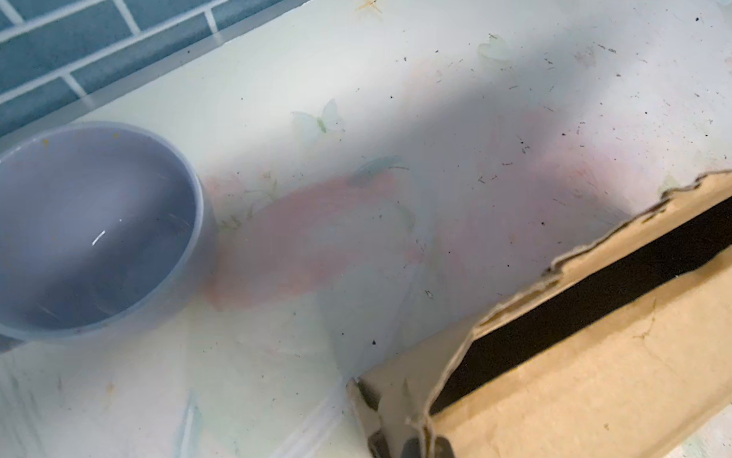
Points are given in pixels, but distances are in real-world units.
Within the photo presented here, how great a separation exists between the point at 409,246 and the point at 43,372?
9.89 inches

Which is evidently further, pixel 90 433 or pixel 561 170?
pixel 561 170

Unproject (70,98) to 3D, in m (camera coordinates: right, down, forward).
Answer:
(-0.249, -0.107, 0.385)

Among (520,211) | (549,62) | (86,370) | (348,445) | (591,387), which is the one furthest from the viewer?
(549,62)

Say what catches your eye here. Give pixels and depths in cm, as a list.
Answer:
- cup (70,233): 29.5 cm

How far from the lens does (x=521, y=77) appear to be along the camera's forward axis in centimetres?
38.3

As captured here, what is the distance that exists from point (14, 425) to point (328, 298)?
0.645 ft

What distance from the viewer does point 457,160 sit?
0.346m

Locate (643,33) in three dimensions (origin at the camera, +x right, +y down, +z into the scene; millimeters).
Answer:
(323, -211, 412)

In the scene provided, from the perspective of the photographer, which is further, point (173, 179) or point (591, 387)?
point (173, 179)

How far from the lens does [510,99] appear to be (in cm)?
37.3

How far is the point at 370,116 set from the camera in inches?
14.24

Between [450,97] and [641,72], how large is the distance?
0.224 m

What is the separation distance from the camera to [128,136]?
0.857ft

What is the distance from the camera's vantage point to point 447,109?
0.366 metres

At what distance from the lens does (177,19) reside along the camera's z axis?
0.387 m

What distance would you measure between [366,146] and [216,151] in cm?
12.2

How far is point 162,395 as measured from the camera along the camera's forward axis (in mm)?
280
